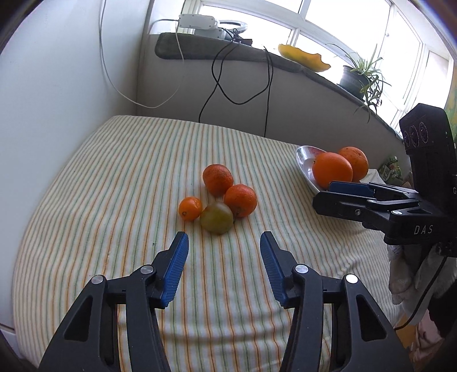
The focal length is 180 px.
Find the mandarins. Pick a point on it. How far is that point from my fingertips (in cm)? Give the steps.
Where the fingertips would meet: pixel (224, 235), depth ≈ 13.1 cm
Mandarins: pixel (218, 195), depth ≈ 20.5 cm
Forward = object depth - fingertip depth = 20.5 - 13.1 = 7.4 cm
Right of the fingertips ≈ -0.7 cm
Down from the fingertips ≈ -2.9 cm
Total distance = √(forward² + right² + down²) = √(7.4² + (-0.7)² + (-2.9)²) = 8.0 cm
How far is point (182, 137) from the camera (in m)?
0.281
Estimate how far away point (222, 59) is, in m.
0.362
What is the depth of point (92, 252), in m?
0.121
